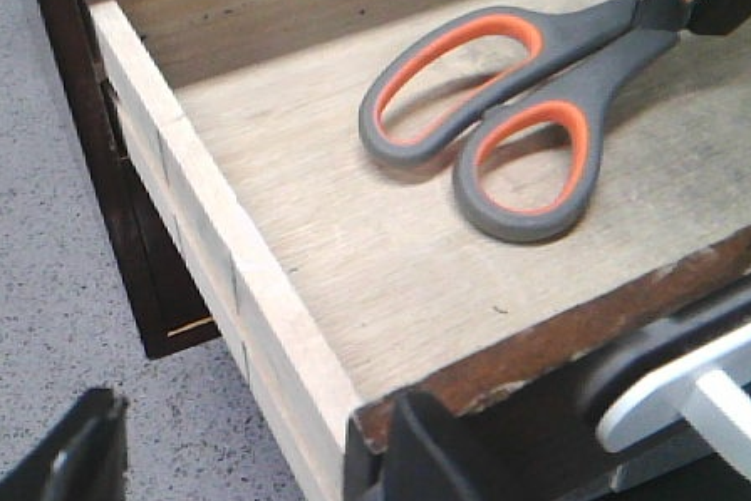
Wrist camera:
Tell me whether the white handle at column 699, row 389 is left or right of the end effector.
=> right
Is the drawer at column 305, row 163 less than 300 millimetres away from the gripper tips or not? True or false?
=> true
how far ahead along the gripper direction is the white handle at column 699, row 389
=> 4.7 centimetres
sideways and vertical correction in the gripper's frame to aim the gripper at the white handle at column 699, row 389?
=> 9.1 centimetres to the right, 2.1 centimetres down
